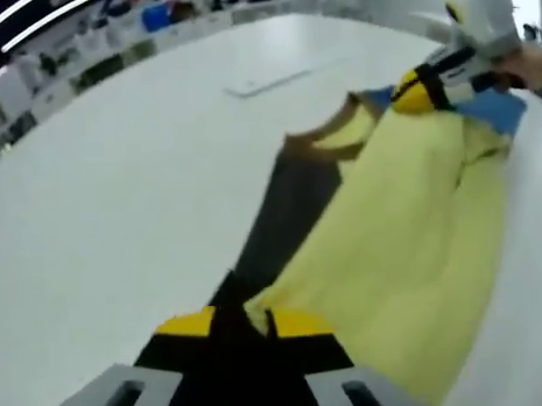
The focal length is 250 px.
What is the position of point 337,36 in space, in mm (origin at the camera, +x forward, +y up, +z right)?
(523, 428, 186)

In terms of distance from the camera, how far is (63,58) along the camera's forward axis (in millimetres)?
3128

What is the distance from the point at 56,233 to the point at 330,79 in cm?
39.7

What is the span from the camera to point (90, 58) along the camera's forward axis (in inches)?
52.29

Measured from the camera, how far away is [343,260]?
0.426ft

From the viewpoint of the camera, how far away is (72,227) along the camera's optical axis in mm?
185

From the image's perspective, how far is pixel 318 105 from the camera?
27.2 centimetres

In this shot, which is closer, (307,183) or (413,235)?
(413,235)

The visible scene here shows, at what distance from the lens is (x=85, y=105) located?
0.447 metres

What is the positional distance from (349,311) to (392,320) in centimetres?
2.6

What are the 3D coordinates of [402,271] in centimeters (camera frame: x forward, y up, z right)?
(13.0, -4.0, 8.0)

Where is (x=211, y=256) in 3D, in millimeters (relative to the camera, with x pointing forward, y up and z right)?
(156, -35, -38)

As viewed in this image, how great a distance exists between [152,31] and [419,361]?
2457 millimetres

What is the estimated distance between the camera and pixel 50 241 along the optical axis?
17.5 cm

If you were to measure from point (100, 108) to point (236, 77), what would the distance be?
0.953 ft

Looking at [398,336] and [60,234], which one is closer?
[398,336]

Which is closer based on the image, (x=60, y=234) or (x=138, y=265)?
(x=138, y=265)

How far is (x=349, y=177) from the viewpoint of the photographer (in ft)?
0.574

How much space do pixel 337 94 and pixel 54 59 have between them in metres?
6.340

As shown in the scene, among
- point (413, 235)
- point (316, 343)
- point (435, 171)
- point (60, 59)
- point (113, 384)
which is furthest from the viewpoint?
point (60, 59)

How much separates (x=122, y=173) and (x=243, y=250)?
16.9cm

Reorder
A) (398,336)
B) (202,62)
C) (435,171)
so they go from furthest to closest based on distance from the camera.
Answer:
(202,62)
(435,171)
(398,336)

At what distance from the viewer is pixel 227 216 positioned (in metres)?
0.177
